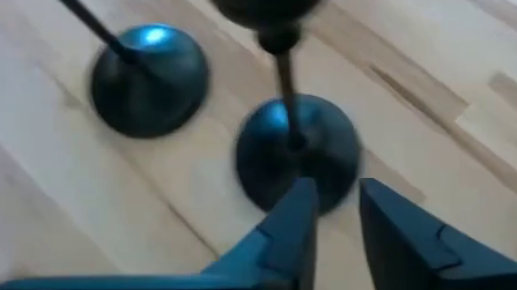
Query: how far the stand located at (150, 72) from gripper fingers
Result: 0.15 m
